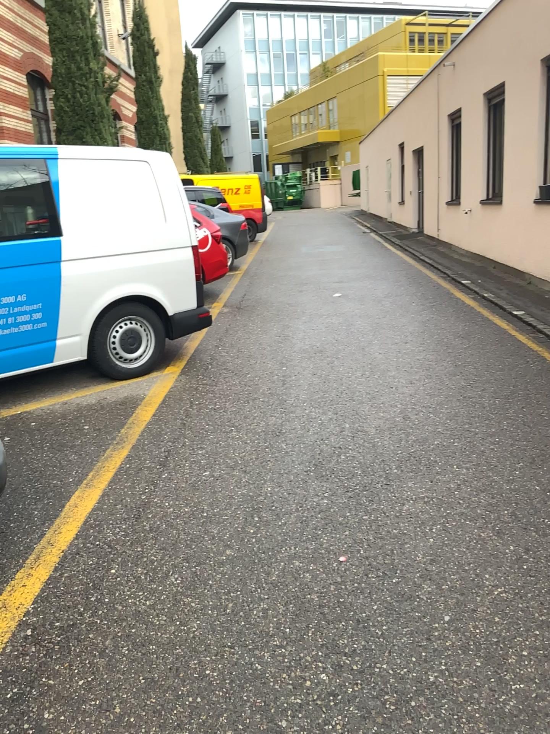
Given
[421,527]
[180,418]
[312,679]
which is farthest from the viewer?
[180,418]

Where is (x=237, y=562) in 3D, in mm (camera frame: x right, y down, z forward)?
(-152, 859, 2580)

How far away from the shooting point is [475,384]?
4.71 metres

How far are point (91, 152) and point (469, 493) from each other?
3.81 metres

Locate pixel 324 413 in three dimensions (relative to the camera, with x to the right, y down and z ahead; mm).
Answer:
(347, 375, 4238)

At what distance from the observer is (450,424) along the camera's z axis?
3959 mm

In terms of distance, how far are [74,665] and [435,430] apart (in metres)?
2.56

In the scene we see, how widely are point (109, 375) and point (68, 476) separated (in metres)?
1.65

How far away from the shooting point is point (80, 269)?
472 cm

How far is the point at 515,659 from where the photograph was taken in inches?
78.6

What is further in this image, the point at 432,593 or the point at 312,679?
the point at 432,593

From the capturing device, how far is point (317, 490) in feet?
10.4

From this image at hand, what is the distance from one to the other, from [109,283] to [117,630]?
325cm

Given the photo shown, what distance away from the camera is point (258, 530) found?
282cm

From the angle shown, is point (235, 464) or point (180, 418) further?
point (180, 418)

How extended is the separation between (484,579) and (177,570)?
1.23 m

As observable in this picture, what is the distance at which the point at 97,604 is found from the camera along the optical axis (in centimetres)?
233

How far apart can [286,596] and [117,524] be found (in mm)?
967

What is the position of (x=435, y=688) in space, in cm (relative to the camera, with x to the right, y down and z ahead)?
(50, 103, 190)

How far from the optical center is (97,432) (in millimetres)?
4035

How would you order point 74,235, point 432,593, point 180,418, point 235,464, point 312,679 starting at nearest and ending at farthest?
point 312,679, point 432,593, point 235,464, point 180,418, point 74,235

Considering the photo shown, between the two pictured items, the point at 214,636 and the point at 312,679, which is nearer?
the point at 312,679

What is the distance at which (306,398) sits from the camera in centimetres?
453
